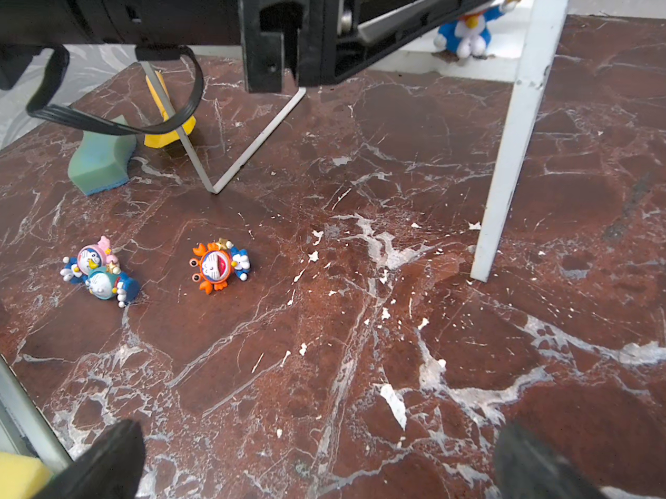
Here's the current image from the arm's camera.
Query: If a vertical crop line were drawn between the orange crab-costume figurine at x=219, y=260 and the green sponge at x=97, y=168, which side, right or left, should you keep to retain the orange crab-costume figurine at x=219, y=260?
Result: right
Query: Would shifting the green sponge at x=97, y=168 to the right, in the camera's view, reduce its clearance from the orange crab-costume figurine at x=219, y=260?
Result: yes
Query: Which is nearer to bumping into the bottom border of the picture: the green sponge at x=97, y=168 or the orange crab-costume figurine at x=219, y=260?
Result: the orange crab-costume figurine
